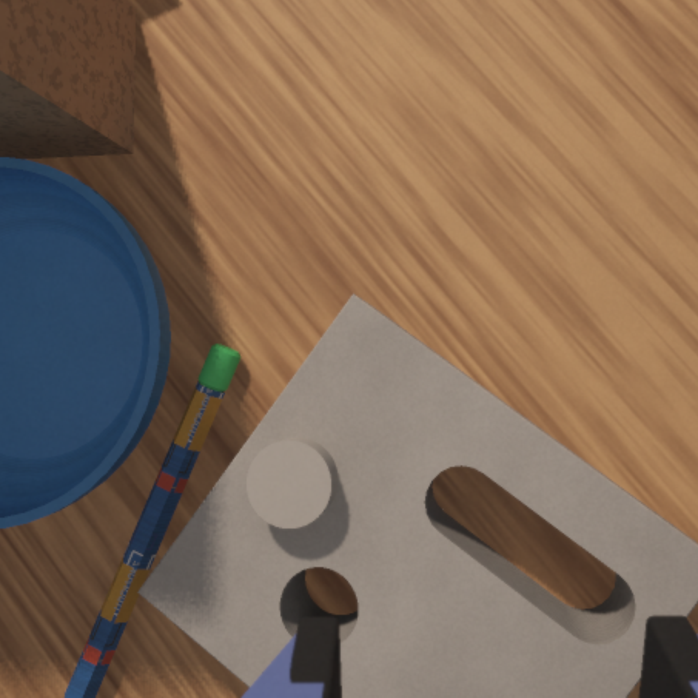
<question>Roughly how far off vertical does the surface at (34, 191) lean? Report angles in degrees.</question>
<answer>32°</answer>
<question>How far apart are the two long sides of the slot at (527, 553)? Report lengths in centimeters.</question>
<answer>1.9 centimeters</answer>
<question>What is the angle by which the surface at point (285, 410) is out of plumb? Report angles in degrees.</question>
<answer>90°</answer>
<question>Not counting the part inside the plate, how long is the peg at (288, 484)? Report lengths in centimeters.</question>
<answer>0.8 centimeters</answer>
